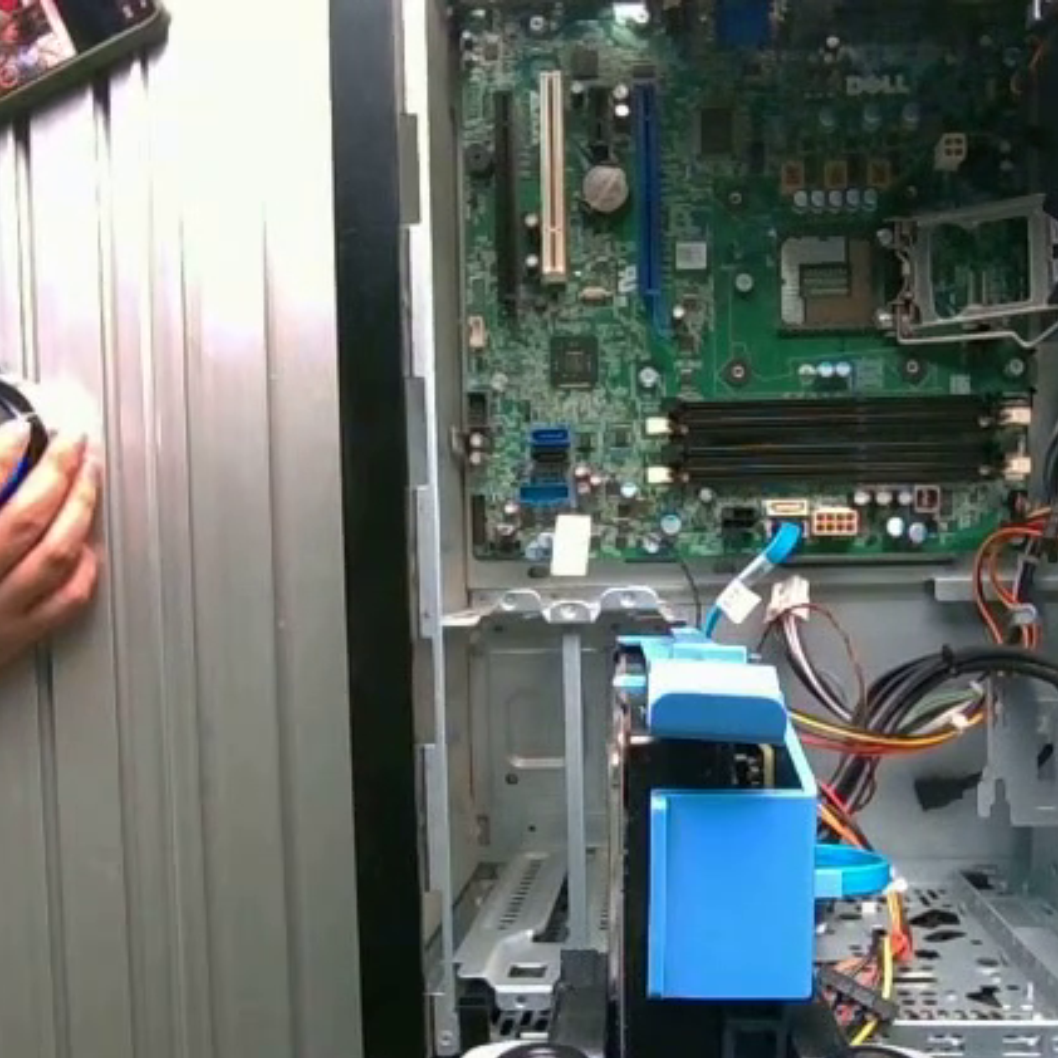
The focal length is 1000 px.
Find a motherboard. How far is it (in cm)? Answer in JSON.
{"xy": [762, 239], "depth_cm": 42.6}
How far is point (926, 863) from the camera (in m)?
0.450
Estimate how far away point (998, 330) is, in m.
0.408
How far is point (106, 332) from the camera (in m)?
0.465
